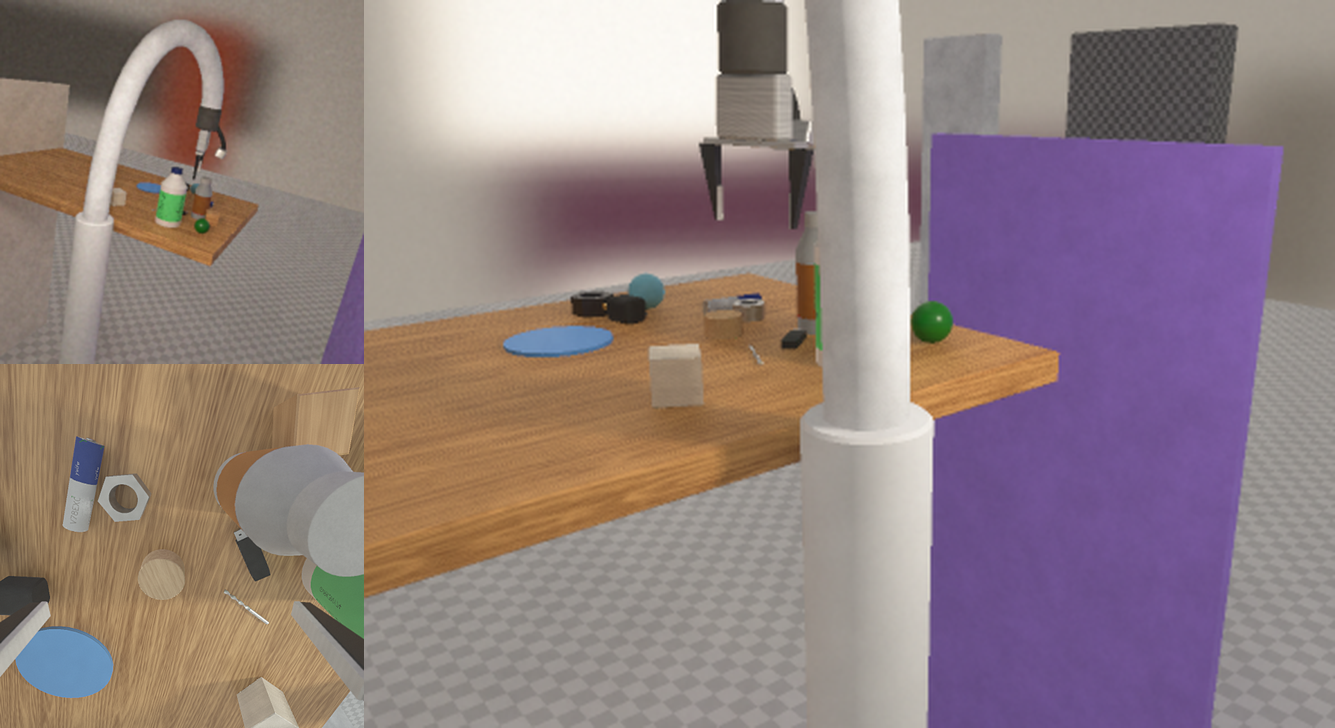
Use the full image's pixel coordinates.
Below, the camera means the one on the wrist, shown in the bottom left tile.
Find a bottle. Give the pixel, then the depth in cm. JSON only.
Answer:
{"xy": [298, 504], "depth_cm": 6.8}

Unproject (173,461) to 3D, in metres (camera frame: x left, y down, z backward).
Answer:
(0.007, -0.064, -0.163)

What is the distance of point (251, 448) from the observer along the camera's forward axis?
160 mm

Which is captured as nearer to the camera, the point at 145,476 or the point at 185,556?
the point at 145,476

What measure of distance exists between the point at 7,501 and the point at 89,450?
8.7cm

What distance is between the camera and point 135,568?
7.68 inches

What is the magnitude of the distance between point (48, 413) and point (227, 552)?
0.169 metres

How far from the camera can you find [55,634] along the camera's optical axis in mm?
216

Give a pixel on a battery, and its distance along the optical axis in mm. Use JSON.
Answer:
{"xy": [83, 483], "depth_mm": 150}

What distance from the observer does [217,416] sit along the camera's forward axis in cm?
15.2

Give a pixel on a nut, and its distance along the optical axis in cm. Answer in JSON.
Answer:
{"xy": [113, 504], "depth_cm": 16.2}

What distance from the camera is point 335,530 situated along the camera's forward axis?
0.199 ft

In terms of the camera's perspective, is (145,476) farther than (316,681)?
No

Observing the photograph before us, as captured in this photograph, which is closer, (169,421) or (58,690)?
(169,421)

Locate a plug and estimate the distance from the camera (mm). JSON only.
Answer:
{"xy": [252, 556], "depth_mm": 183}

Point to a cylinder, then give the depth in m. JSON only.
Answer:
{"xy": [162, 574], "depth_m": 0.174}

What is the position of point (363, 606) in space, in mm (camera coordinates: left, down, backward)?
(-112, 37, -134)

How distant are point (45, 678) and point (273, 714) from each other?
24.2 centimetres

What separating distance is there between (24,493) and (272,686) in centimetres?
31.5

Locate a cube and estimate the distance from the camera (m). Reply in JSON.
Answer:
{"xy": [317, 420], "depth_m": 0.124}

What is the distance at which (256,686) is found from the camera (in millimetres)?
244

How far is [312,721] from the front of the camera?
0.280 m

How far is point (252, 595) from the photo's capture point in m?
0.207
